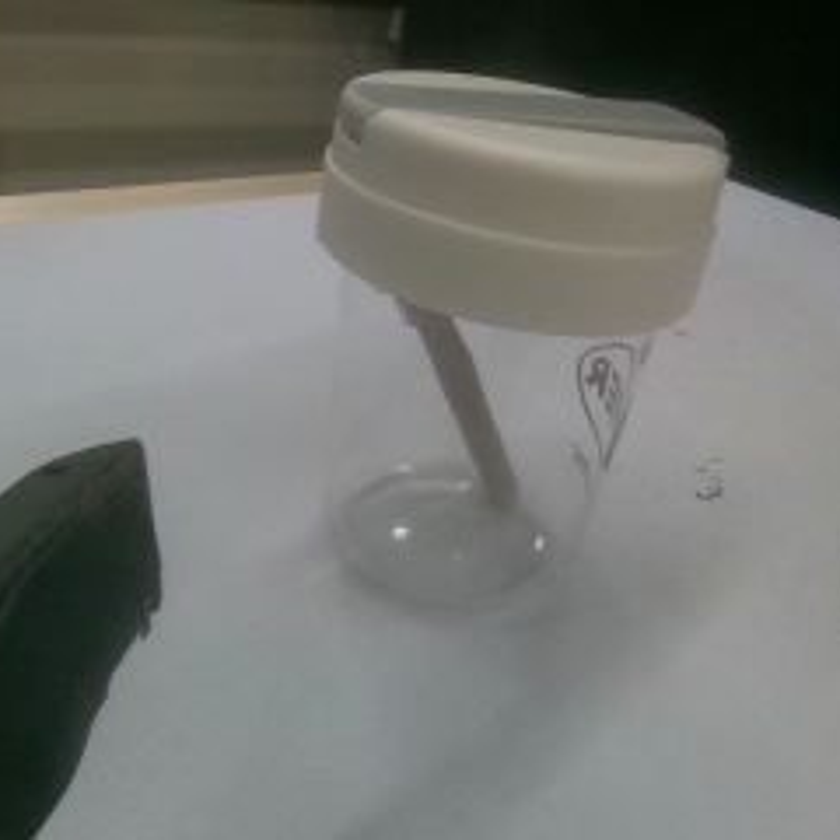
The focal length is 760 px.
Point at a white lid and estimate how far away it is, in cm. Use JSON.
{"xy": [519, 197], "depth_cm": 12.3}
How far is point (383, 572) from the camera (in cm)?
18.9
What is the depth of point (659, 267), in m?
0.135
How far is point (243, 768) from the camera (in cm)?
15.1
